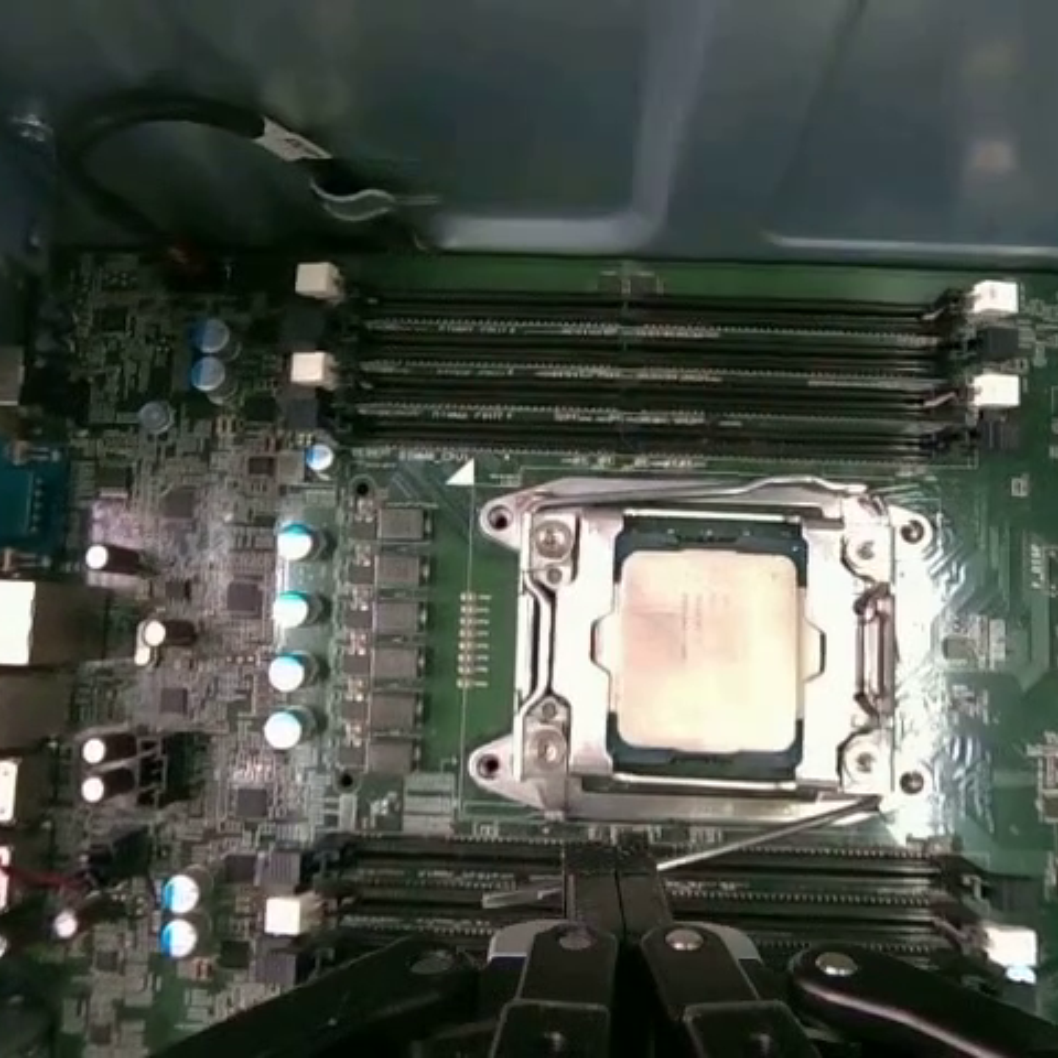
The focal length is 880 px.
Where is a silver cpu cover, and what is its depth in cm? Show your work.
Pixel: (717, 655)
Opposite edges: (519, 650), (895, 650)
Size in the image = 895 - 519 = 376 px
Real size ~ 8.3 cm
Depth = focal length * real size / size in the image = 880 * 8.3 / 376 = 19.4 cm
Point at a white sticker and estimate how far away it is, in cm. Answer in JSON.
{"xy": [281, 142], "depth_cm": 16.4}
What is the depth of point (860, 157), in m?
0.16
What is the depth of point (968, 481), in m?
0.20
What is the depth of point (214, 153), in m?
0.17
